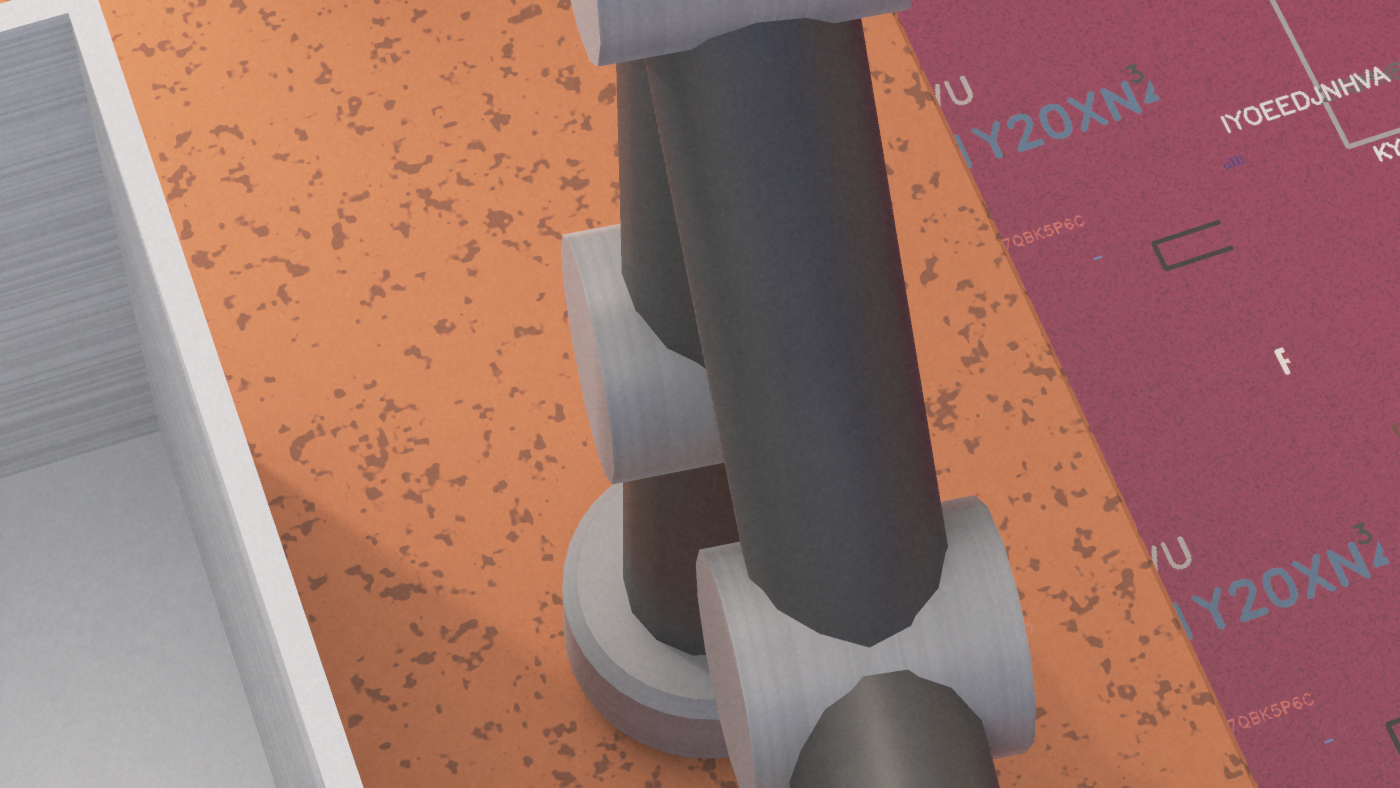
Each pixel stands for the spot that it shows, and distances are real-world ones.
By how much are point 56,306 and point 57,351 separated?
0.078 feet

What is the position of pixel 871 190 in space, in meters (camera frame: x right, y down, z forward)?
(0.036, -0.043, 0.871)

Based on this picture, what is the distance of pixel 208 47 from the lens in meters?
1.228

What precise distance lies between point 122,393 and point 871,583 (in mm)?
301

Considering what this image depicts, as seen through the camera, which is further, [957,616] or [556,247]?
[556,247]

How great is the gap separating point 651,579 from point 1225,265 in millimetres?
888

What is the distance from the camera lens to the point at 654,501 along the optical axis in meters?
1.032

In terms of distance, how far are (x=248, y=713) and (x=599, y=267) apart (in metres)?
0.223

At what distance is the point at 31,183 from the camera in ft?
3.385

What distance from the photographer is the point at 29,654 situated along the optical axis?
1.133 m

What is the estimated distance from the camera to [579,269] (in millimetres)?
964

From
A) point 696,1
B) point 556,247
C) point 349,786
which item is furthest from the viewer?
point 556,247

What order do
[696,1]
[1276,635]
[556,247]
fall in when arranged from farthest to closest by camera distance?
[1276,635] → [556,247] → [696,1]

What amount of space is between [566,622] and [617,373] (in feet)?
0.566

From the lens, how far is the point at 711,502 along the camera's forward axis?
40.13 inches

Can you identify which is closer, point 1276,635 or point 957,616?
point 957,616

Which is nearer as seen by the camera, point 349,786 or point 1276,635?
point 349,786

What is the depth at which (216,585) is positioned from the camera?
1.105m

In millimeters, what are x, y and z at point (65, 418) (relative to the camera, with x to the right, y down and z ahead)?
(-175, 7, 1141)

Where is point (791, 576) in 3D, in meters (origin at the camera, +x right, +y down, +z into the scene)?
(0.020, 0.041, 0.918)

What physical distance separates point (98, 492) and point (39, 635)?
0.150 feet

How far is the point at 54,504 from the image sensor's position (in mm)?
1155

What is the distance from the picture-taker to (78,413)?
3.744 feet
